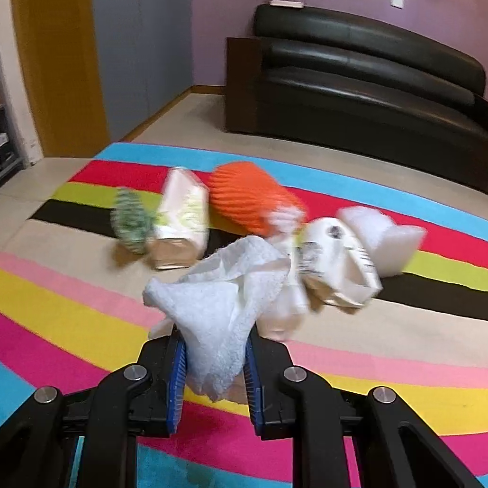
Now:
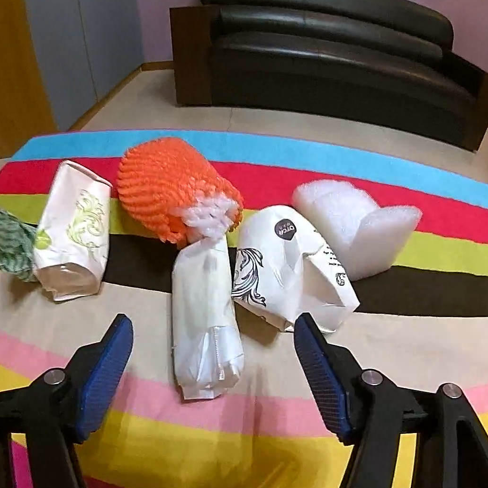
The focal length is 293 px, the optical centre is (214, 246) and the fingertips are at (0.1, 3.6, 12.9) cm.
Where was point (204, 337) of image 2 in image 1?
[280, 293]
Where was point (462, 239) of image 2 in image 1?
[463, 262]
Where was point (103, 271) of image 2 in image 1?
[204, 249]
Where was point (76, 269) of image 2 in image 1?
[186, 244]
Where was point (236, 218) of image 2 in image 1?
[301, 222]
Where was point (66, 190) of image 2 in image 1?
[177, 188]
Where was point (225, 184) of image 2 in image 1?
[294, 199]
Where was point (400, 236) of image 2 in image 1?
[408, 246]
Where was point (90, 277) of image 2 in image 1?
[192, 252]
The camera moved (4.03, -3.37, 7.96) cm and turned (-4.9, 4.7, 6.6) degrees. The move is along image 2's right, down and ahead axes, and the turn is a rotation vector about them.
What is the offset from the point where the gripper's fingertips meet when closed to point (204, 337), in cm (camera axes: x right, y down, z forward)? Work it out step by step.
In image 1: (280, 293)
Lens distortion: small
Corrected for the turn = (280, 293) rotated by (4.9, -4.7, -6.6) degrees = (258, 261)
Parallax in y = 261 - 337 = -76 px
Pixels from centre = 261 - 246 = 15 px
Depth = (focal length * move down - pixels from centre * move ahead) / parallax = (293 * (-3.37) - 15 * 7.96) / (-76) = (-987.41 - 119.4) / (-76) = -1106.81 / (-76) = 14.6 cm
Right of the camera: about -0.5 cm
Down from the camera: about 4.7 cm
From the fingertips = (right, down, depth) - fingertips = (-0.5, 4.7, 14.6) - (0.1, 3.6, 12.9) = (-0.6, 1.1, 1.7) cm
Between the fingers? maybe
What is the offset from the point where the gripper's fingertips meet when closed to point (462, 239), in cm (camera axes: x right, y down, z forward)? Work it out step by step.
In image 1: (463, 262)
Lens distortion: too large to triangulate
Depth: about 21.4 cm
Right of the camera: about 24.9 cm
Down from the camera: about -0.7 cm
From the fingertips = (right, down, depth) - fingertips = (24.9, -0.7, 21.4) - (0.1, 3.6, 12.9) = (24.8, -4.3, 8.5) cm
Between the fingers? no
